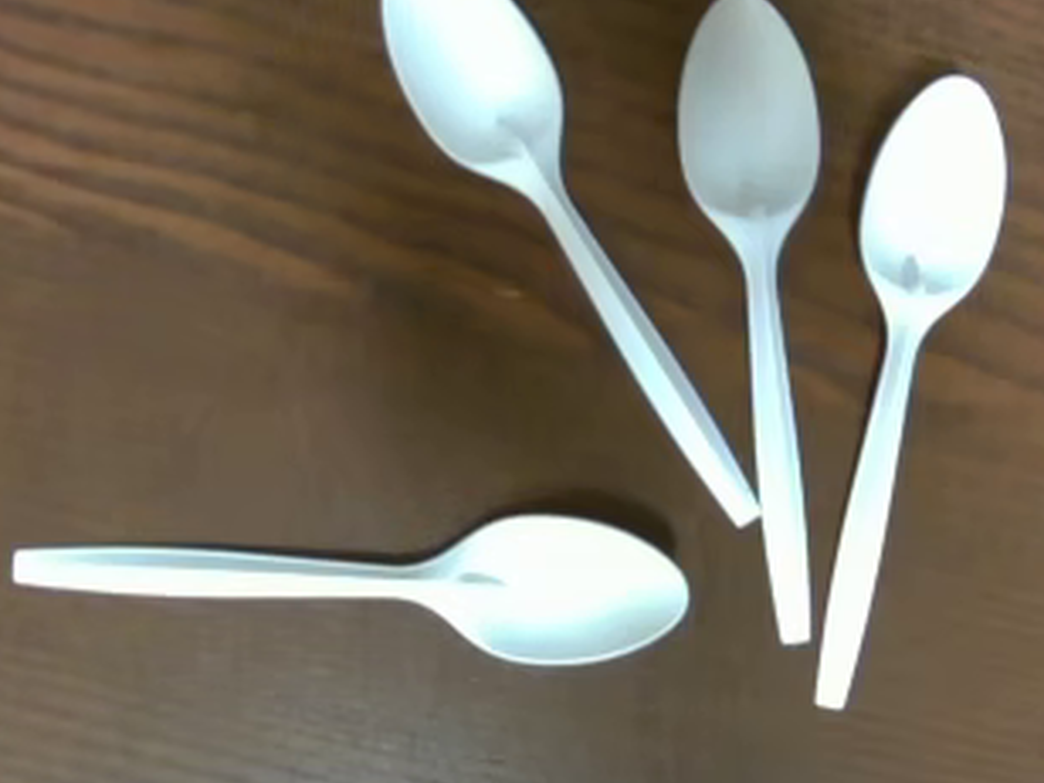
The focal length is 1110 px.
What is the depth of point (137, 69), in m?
0.28
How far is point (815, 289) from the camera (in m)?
0.30
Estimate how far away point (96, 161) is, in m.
0.28
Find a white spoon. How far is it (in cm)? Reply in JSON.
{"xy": [557, 591], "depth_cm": 28.1}
